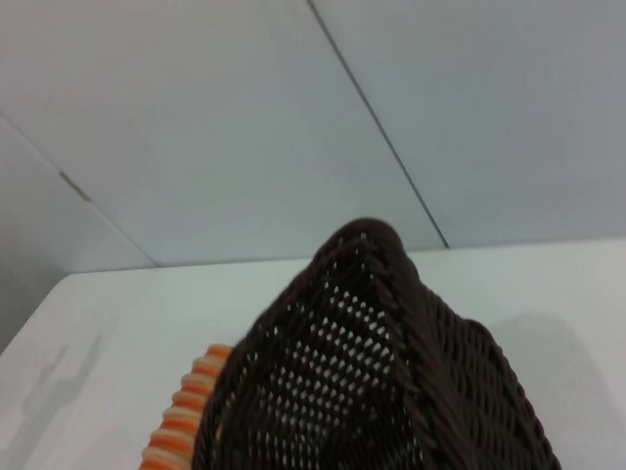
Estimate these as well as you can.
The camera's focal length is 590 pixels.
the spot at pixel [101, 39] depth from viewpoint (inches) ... 18.6
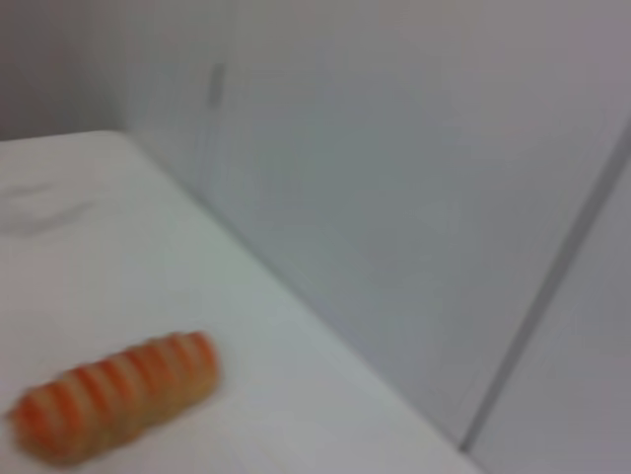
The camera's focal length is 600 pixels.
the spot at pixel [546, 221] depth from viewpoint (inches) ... 14.4
